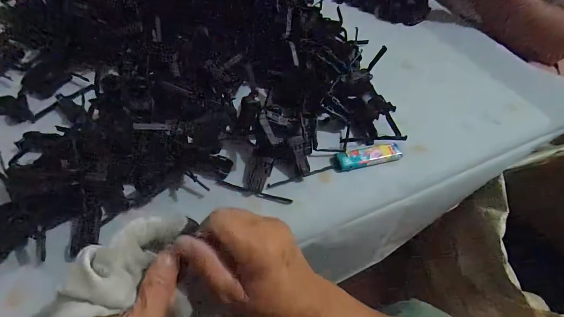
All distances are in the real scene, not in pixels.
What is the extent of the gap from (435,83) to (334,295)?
1.300 feet

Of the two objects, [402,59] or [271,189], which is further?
[402,59]

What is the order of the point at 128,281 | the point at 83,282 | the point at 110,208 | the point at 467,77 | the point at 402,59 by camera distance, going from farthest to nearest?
the point at 402,59 → the point at 467,77 → the point at 110,208 → the point at 128,281 → the point at 83,282

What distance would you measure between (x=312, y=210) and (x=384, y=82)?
0.329 meters

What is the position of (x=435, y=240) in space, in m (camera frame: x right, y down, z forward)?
(0.224, 0.120, 0.446)

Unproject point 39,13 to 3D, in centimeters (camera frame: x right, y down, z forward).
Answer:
(-35.3, -21.0, 44.4)

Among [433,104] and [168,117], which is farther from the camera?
[433,104]

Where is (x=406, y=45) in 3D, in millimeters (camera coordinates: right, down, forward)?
(221, -201, 543)

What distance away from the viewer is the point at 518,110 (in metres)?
0.417

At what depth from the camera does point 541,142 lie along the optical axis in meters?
0.423

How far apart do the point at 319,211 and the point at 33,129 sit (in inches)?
13.71

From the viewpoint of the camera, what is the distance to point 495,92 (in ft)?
1.404

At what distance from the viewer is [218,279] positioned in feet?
0.687

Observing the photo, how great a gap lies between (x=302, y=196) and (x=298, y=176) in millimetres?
24

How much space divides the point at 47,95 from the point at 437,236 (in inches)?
22.37

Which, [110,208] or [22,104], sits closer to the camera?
[110,208]

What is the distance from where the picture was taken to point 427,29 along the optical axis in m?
0.536

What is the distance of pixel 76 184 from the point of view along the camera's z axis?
0.995ft

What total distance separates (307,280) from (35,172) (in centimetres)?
28.4

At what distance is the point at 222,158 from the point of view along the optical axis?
1.138 feet

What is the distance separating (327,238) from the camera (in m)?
0.324

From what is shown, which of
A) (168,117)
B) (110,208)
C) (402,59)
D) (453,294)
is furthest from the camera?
(402,59)

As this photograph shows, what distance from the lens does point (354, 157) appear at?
1.161ft
